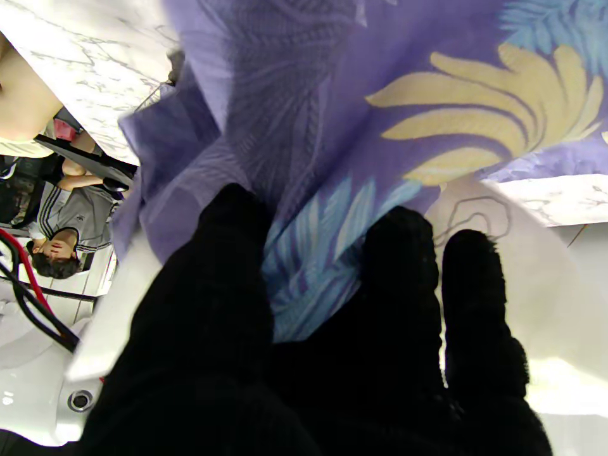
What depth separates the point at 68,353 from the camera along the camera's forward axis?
0.685ft

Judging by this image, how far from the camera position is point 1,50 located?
80.7 centimetres

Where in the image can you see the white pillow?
[565,304]

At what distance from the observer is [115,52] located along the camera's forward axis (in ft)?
1.099

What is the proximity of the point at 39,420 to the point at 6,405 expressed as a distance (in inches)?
0.73

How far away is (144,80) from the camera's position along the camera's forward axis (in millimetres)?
374

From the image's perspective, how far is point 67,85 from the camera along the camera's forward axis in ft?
1.436

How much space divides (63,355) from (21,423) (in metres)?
0.040

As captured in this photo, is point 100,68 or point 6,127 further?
point 6,127

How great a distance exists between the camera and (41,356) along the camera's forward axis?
0.203 metres

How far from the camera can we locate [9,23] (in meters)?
0.330

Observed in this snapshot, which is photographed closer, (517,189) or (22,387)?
(22,387)

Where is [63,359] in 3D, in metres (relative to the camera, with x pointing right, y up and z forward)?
(-0.138, -0.076, 0.206)

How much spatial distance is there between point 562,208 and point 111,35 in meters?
0.524

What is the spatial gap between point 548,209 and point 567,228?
11.3 centimetres

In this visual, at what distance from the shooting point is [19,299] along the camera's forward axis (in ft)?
0.729

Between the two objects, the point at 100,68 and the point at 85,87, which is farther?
the point at 85,87

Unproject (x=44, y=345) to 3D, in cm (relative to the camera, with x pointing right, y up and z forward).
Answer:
(-15.0, -6.8, 20.8)
